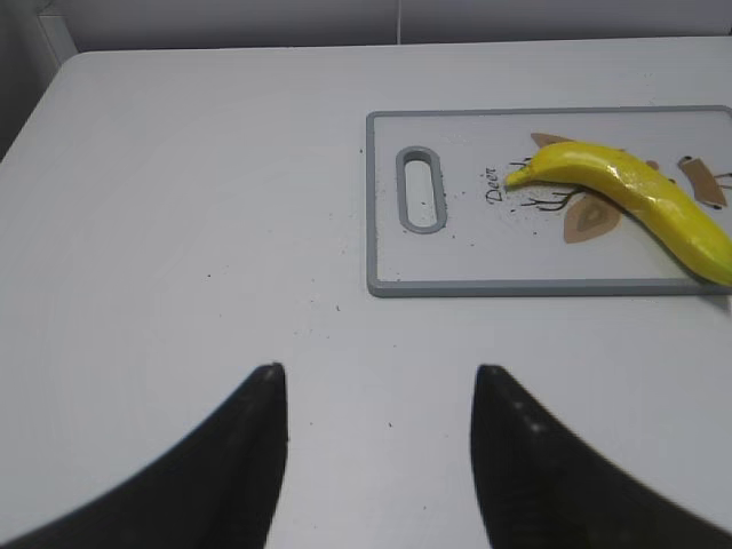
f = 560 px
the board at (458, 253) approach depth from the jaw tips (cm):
31.6
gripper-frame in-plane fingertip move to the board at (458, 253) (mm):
66 right, then 80 down
